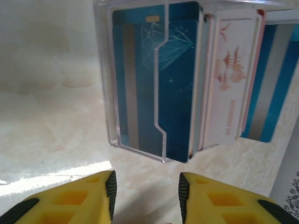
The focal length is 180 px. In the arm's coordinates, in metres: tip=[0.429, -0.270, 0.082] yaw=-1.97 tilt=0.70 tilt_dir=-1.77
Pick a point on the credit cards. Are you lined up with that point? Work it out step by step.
Credit cards: pixel (175, 84)
Going straight down, the gripper lands at: (95, 138)
Gap right in the image ≈ 0.028 m
Gap up in the image ≈ 0.045 m
Image right, in the arm's axes = (cos(yaw), sin(yaw)) = (cos(-1.97), sin(-1.97)) = (-0.389, -0.921)
Image up, in the arm's axes = (-sin(yaw), cos(yaw)) = (0.921, -0.389)
Move = gap right * image right + gap up * image up = 0.028 * (-0.389, -0.921) + 0.045 * (0.921, -0.389) = (0.031, -0.043) m
Target = tip + move = (0.429, -0.270) + (0.031, -0.043) = (0.460, -0.313) m
Length of the move = sqrt(0.031^2 + (-0.043)^2) = 0.053 m
Lined up (within 0.02 m)? 0.053 >= 0.02, so no
